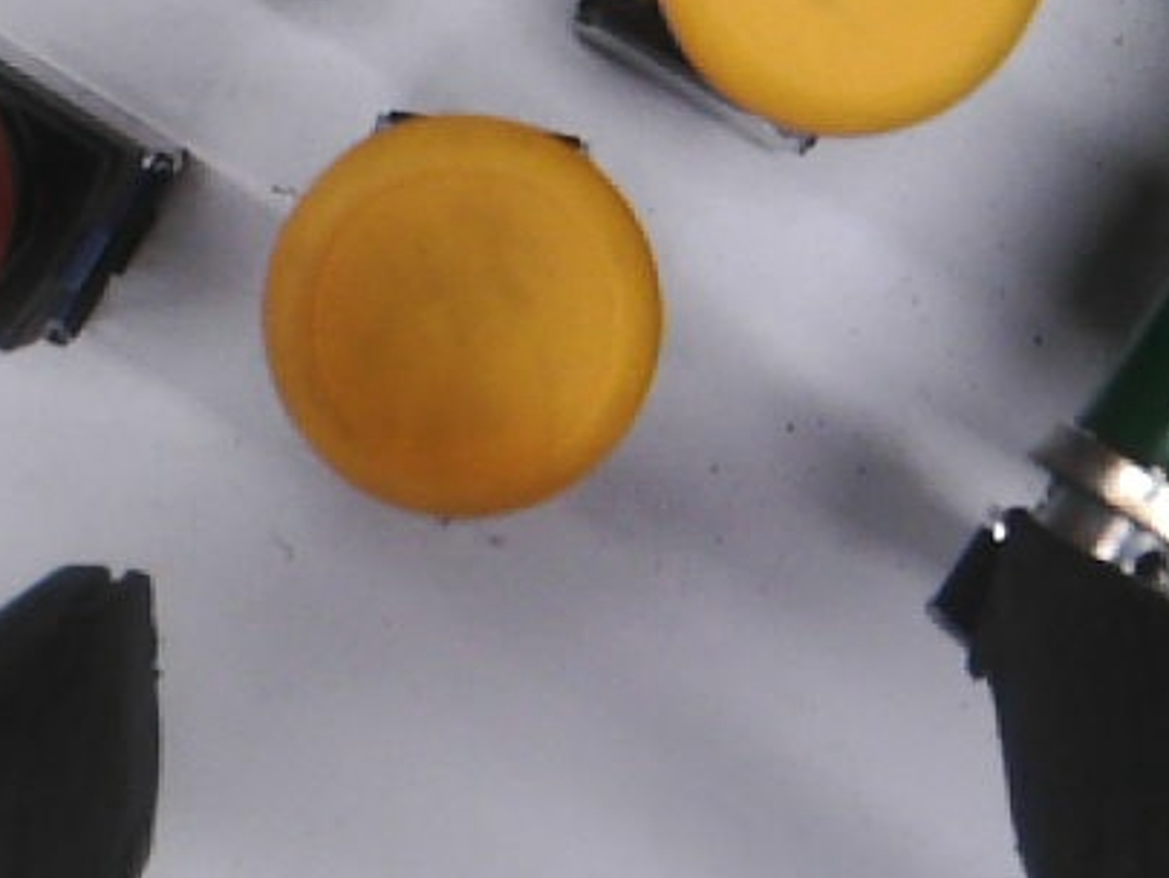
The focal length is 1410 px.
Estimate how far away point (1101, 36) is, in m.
0.210
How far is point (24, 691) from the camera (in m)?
0.089
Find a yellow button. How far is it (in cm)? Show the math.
Location: (460, 298)
Edge pixels: (463, 116), (463, 515)
Apparent size = 515 - 116 = 399 px
Actual size: about 3.8 cm
Depth = focal length * actual size / apparent size = 1410 * 3.8 / 399 = 13.4 cm
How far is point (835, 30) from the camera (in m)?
0.134
